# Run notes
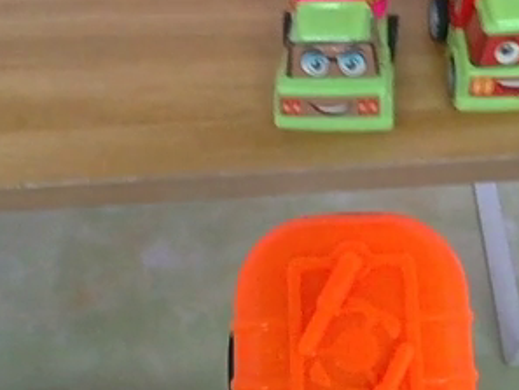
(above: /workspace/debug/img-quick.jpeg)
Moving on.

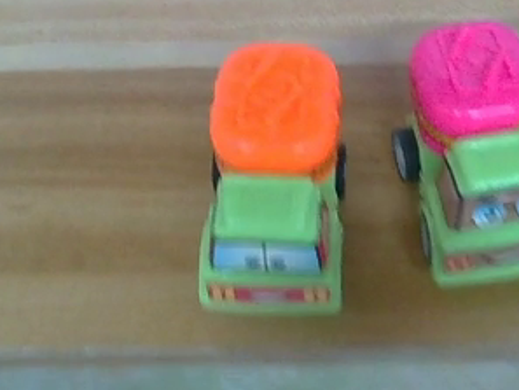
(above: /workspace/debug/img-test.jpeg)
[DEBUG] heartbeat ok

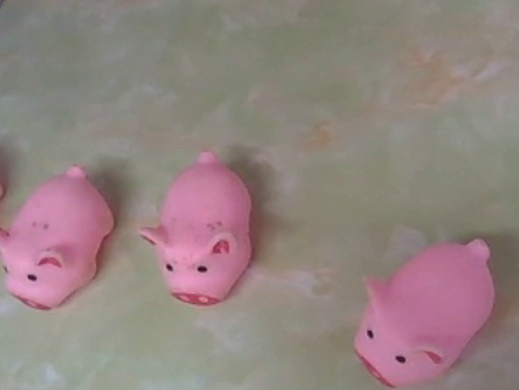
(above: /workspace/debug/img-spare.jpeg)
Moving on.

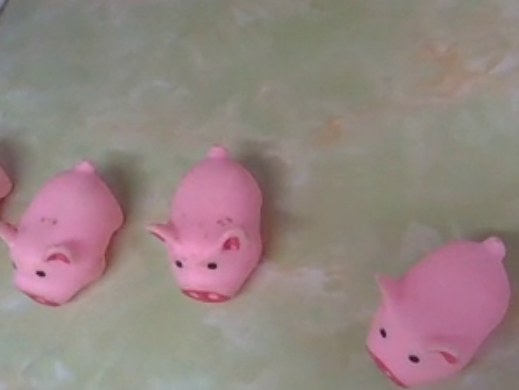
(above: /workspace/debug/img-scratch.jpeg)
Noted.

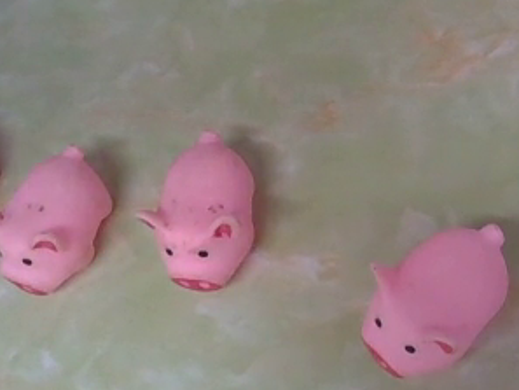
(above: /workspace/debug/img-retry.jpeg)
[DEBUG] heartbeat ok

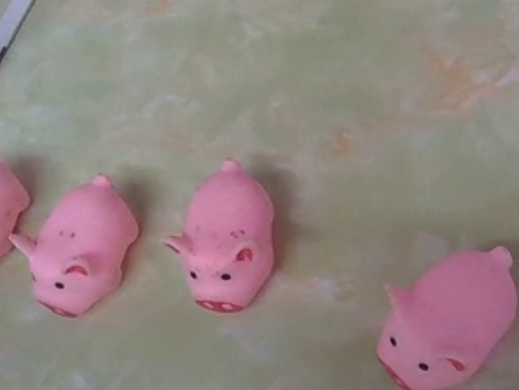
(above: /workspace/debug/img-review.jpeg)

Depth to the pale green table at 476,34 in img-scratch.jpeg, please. approx. 253 mm
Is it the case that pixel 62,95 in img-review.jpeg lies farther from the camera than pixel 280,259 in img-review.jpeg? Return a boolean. true
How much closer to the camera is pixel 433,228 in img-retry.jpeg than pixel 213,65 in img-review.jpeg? 78 mm
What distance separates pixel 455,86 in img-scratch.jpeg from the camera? approx. 246 mm
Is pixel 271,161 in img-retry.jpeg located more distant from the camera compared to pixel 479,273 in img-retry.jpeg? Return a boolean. true
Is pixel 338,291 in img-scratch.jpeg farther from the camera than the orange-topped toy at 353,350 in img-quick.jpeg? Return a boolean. true
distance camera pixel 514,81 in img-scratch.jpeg approx. 240 mm
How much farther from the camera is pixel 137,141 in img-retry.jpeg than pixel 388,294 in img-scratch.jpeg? 74 mm
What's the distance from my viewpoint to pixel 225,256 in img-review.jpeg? approx. 222 mm
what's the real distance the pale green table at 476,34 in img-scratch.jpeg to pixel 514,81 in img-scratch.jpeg approx. 26 mm
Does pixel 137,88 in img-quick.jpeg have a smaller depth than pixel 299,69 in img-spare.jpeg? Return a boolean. true
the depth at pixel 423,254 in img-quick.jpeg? approx. 77 mm
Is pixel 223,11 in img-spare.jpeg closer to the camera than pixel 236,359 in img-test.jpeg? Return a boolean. false
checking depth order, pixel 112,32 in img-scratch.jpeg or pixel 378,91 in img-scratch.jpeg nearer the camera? pixel 378,91 in img-scratch.jpeg
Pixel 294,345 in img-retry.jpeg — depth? approx. 214 mm
